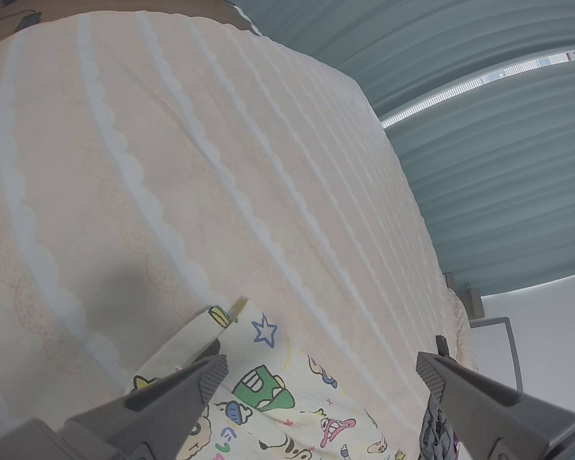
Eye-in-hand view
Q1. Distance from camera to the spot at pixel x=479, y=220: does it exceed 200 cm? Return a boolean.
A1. False

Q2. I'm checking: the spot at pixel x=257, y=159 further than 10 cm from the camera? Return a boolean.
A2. True

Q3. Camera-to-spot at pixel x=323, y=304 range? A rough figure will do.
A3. 22 cm.

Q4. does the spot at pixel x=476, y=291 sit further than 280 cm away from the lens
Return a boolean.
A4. False

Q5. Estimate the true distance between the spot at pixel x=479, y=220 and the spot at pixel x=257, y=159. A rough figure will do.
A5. 173 cm.

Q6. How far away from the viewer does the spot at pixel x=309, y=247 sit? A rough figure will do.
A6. 24 cm.

